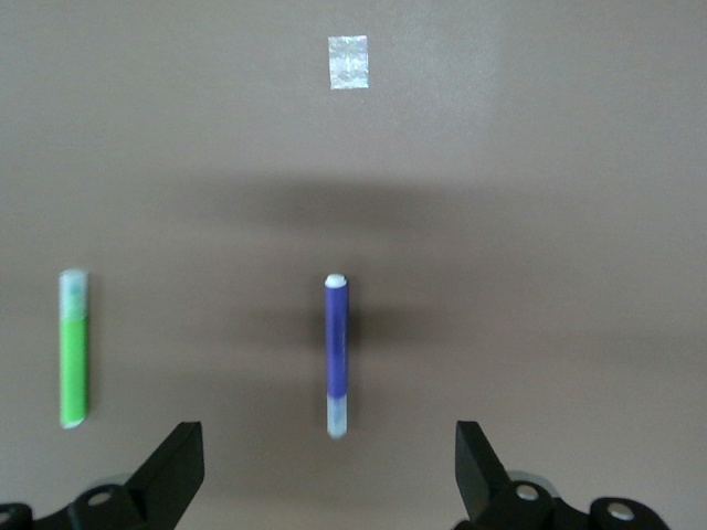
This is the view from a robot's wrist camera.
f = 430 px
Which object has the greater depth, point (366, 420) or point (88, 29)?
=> point (366, 420)
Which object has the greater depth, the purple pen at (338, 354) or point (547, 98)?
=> purple pen at (338, 354)
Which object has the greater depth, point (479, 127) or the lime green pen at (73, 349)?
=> lime green pen at (73, 349)
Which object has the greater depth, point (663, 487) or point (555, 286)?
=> point (663, 487)
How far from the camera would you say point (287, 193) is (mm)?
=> 289
